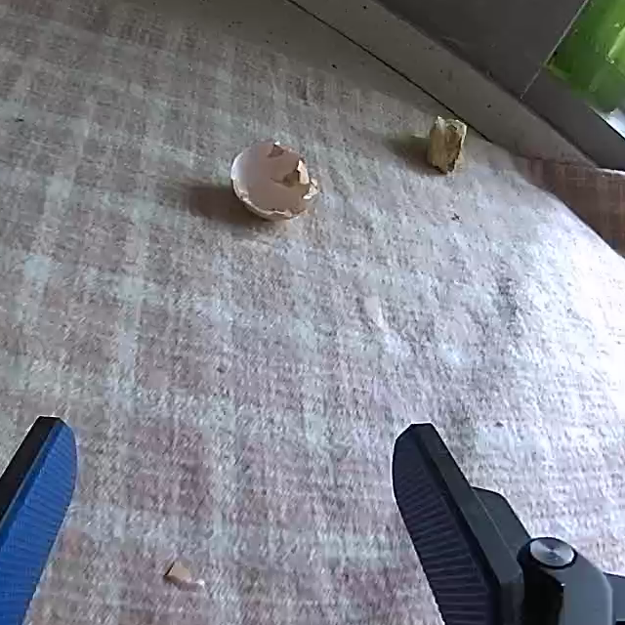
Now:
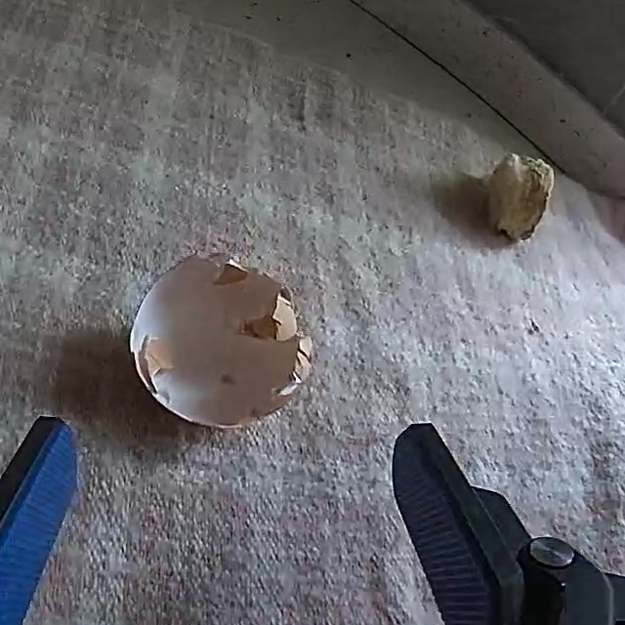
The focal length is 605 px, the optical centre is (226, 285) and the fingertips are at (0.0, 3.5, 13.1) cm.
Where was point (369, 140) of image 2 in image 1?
[347, 111]
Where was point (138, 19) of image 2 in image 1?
[205, 38]
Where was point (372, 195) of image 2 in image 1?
[349, 140]
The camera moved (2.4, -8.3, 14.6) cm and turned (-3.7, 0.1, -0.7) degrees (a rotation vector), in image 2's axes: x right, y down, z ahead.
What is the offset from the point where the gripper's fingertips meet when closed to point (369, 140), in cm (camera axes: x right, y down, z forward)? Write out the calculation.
Same point in image 1: (347, 111)
Lens distortion: small
With the camera's turn undone = (347, 111) rotated by (3.7, -0.1, 0.7) degrees = (351, 69)
Parallax in y = 69 − 140 = -71 px
Pixels from centre = 69 − 285 = -216 px
Depth = (focal length × move down − pixels from centre × move ahead) ÷ parallax = (605 × (-8.3) − (-216) × 14.6) ÷ (-71) = (-5021.5 − (-3153.6)) ÷ (-71) = -1867.9 ÷ (-71) = 26.3 cm
Right of the camera ≈ 6.5 cm
Down from the camera ≈ -6.6 cm
Offset = (right, down, depth) − fingertips = (6.5, -6.6, 26.3) − (0.0, 3.5, 13.1) = (6.5, -10.1, 13.2) cm
Between the fingers? no
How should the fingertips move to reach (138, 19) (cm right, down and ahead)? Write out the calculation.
Same point in image 1: (205, 38)
Lens distortion: too large to triangulate
Estimated depth ≈ 24.3 cm
Right of the camera ≈ -3.8 cm
Down from the camera ≈ -11.6 cm
Offset = (right, down, depth) − fingertips = (-3.8, -11.6, 24.3) − (0.0, 3.5, 13.1) = (-3.8, -15.1, 11.2) cm
Between the fingers? no
